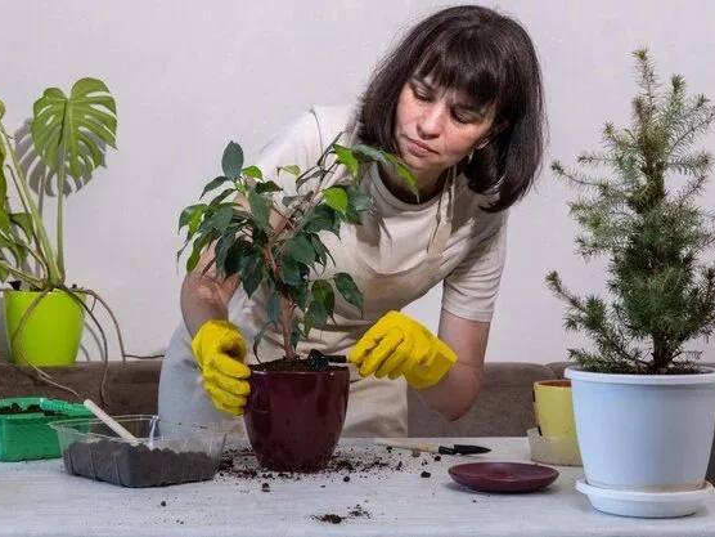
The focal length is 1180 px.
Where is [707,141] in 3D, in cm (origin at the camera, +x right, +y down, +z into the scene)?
(82, -30, 278)

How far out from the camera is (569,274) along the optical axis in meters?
2.81

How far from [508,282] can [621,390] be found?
1616 mm

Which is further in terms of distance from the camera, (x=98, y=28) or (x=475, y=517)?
(x=98, y=28)

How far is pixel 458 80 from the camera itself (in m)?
1.59

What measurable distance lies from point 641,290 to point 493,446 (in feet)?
1.70

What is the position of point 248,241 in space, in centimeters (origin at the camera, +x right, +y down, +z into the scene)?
(-13, -3, 140)

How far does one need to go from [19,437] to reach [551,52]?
5.63ft

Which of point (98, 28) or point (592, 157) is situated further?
point (98, 28)

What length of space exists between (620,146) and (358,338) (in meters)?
0.78

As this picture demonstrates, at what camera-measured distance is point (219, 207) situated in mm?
1353

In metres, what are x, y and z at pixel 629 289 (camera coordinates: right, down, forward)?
(0.28, 0.02, 1.23)

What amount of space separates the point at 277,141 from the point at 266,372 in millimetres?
466

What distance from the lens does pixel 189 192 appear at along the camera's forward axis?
2688mm

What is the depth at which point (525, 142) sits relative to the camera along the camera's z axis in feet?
5.73

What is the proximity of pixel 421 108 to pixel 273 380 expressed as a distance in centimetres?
46

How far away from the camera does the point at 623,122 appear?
2769 mm

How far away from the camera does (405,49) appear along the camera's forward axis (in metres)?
1.66

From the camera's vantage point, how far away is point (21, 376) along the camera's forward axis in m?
2.48

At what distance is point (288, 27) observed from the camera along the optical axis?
2.70 m
